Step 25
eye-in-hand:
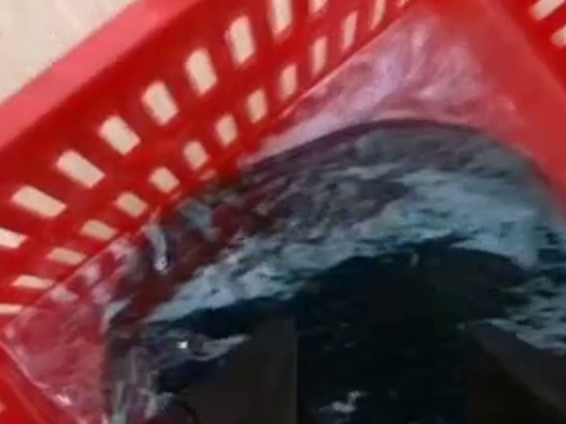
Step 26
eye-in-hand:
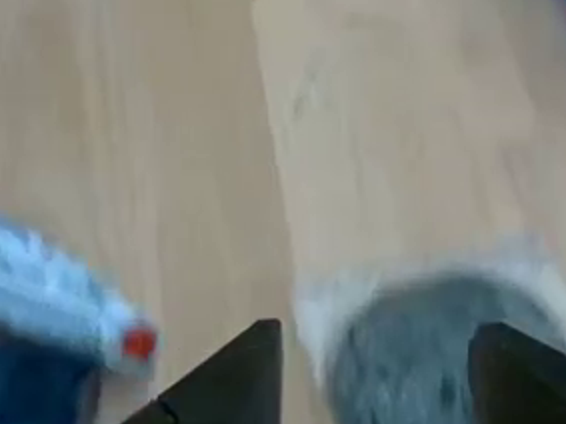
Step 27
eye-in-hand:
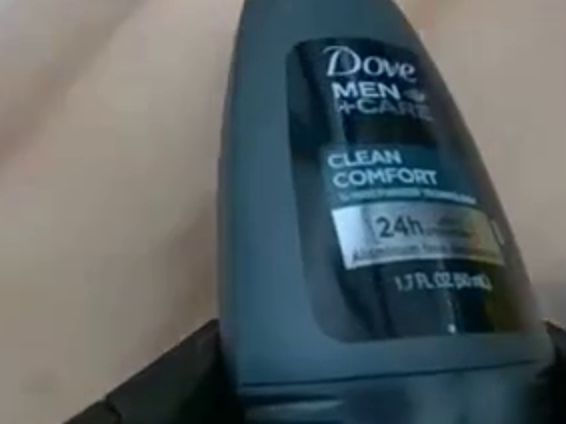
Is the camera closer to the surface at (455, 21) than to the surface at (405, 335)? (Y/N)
N
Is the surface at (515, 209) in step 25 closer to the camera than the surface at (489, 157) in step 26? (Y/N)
Y
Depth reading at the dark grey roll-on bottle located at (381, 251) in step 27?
about 81 mm
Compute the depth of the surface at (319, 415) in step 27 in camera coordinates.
about 75 mm
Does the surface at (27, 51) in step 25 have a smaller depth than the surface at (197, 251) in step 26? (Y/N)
Y
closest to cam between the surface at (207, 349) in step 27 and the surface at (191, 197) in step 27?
the surface at (207, 349) in step 27
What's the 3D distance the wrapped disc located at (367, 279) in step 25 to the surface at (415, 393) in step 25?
about 23 mm
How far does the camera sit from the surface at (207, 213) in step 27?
about 126 mm
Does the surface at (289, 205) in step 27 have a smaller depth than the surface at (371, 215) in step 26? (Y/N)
Y
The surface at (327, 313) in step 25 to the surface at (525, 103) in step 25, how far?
about 60 mm
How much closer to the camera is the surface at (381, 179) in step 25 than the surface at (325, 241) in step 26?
114 mm
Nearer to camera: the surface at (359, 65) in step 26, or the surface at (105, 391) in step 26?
the surface at (105, 391) in step 26
